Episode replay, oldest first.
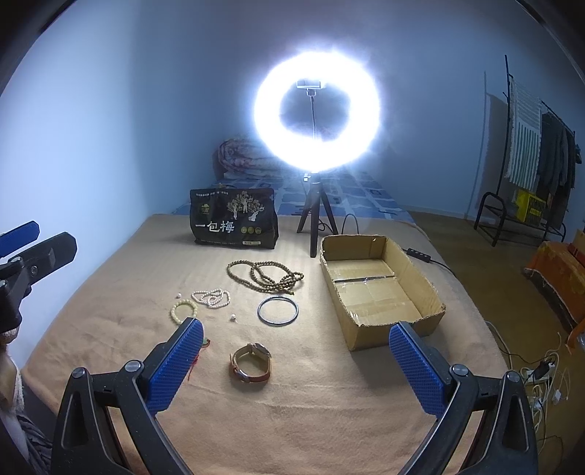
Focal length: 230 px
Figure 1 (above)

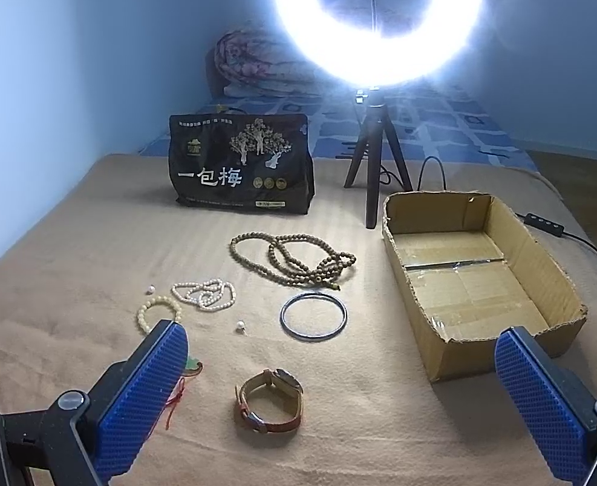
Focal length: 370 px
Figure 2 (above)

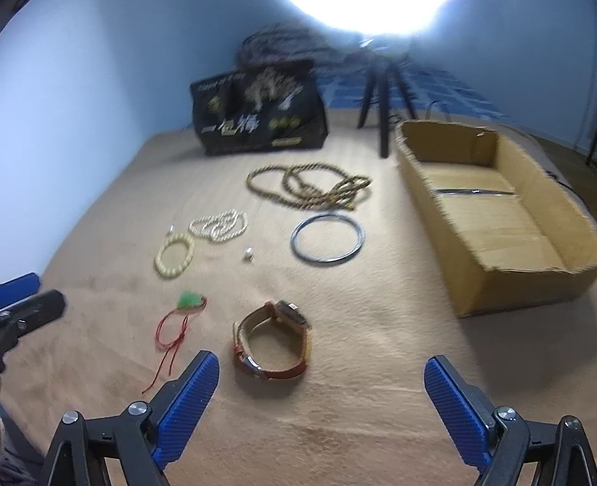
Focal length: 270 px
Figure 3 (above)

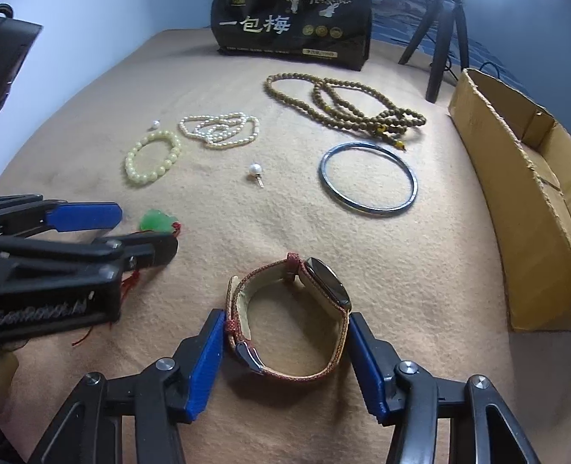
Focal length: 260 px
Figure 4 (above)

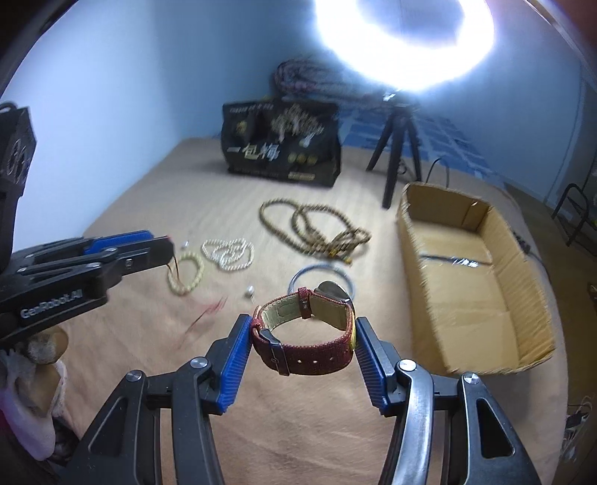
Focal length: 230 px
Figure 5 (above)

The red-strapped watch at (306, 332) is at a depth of 8.8 inches.
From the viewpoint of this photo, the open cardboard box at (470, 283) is 9.5 inches away.
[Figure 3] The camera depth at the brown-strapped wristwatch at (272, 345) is 7.8 inches.
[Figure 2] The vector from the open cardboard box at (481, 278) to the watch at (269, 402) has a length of 11.6 inches.
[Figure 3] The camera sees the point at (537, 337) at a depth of 5.9 inches.
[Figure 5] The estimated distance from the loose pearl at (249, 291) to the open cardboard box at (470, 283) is 11.1 inches.
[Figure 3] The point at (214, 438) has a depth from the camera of 5.9 inches.
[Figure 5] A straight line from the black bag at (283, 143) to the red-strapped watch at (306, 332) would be 12.8 inches long.
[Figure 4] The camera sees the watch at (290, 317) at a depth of 4.9 inches.
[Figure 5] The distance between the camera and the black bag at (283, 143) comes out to 14.9 inches.
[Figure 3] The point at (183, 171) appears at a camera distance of 18.4 inches.
